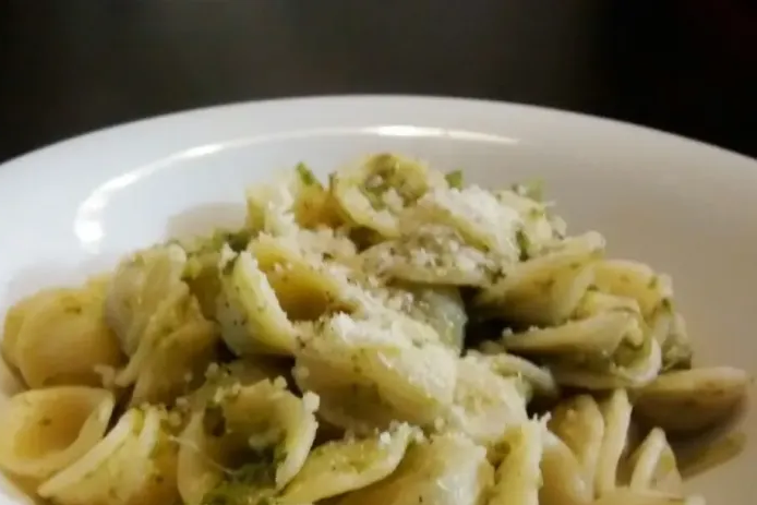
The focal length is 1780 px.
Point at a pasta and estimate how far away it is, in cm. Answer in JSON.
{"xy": [380, 415], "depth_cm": 30.6}
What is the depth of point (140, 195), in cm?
39.4
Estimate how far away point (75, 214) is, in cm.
38.0
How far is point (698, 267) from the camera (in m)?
0.37
